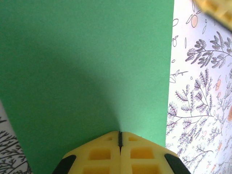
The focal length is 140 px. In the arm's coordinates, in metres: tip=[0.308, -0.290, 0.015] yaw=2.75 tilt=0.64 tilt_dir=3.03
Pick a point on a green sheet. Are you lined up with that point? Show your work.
Green sheet: pixel (86, 65)
Going straight down, the gripper lands at: (118, 137)
Gap right in the picture ≈ -0.018 m
Gap up in the picture ≈ 0.050 m
Picture right, in the arm's axes = (cos(yaw), sin(yaw)) = (cos(2.75), sin(2.75)) = (-0.924, 0.382)
Picture up, in the arm's axes = (-sin(yaw), cos(yaw)) = (-0.382, -0.924)
Move = gap right × picture right + gap up × picture up = -0.018 × (-0.924, 0.382) + 0.050 × (-0.382, -0.924) = (-0.002, -0.053) m
Target = tip + move = (0.308, -0.290) + (-0.002, -0.053) = (0.306, -0.343) m
Length of the move = √((-0.002)² + (-0.053)²) = 0.053 m
Lined up (within 0.02 m)? 0.053 ≥ 0.02, so no
